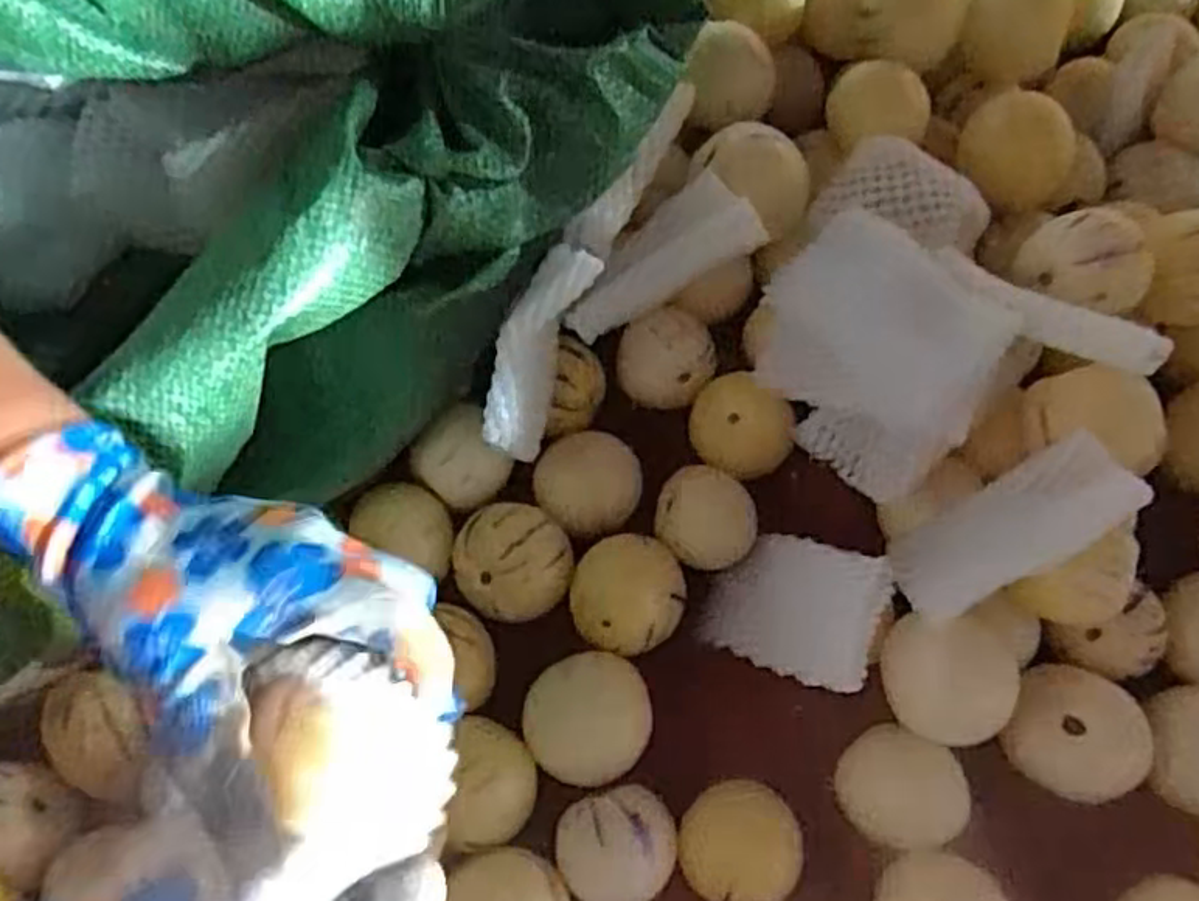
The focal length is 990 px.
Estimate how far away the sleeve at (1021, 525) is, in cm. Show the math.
Endpoints: (906, 597), (1121, 464)
True size ≈ 11.0 cm
Size in the image = √((1121 - 906)² + (597 - 464)²) = 253 px
Depth = focal length × true size / size in the image = 990 × 11.0 / 253 = 43.0 cm
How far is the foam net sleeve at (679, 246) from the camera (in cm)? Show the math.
Endpoints: (575, 333), (744, 197)
True size ≈ 10.8 cm
Size in the image = √((744 - 575)² + (333 - 197)²) = 217 px
Depth = focal length × true size / size in the image = 990 × 10.8 / 217 = 49.3 cm
